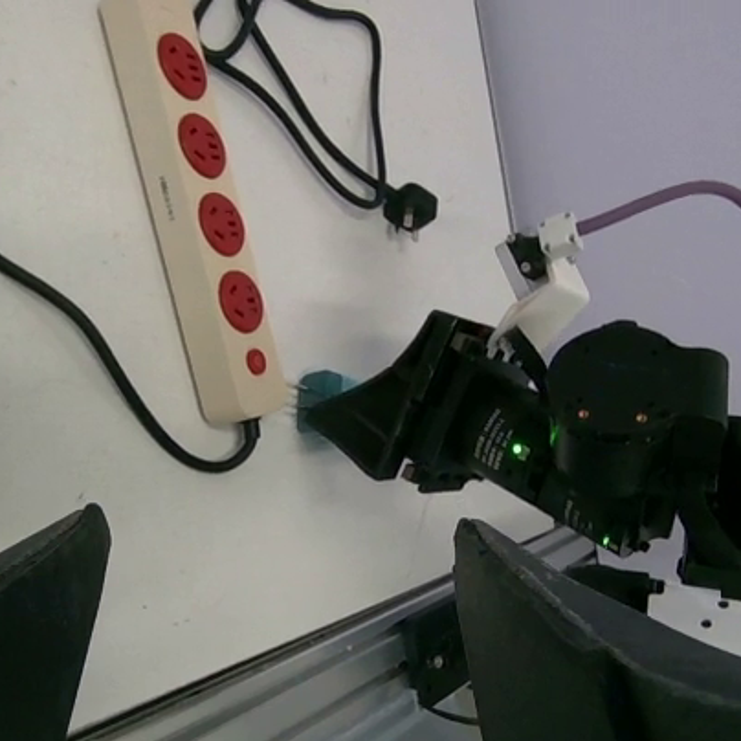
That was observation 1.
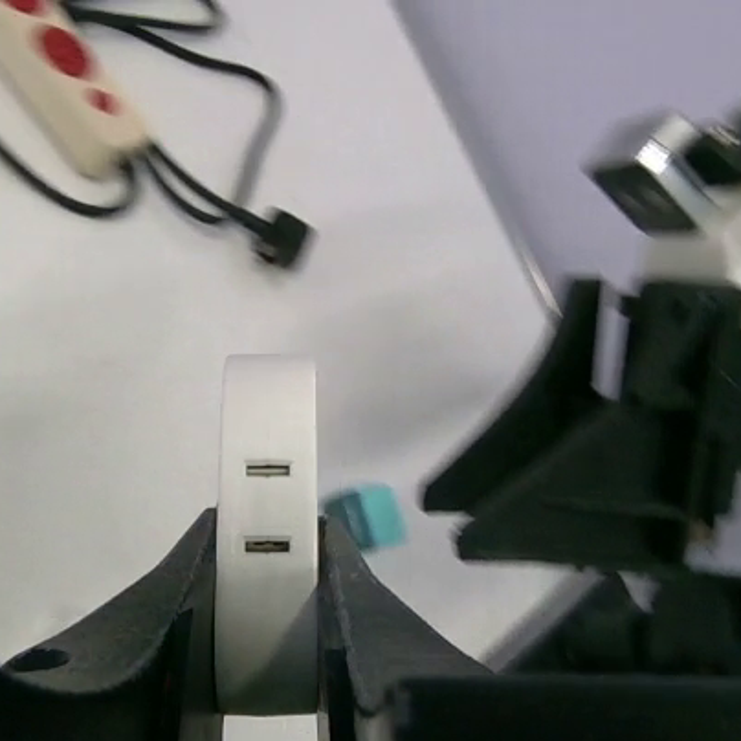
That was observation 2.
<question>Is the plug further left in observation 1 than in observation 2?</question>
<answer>No</answer>
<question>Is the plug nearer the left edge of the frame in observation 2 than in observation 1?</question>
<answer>Yes</answer>
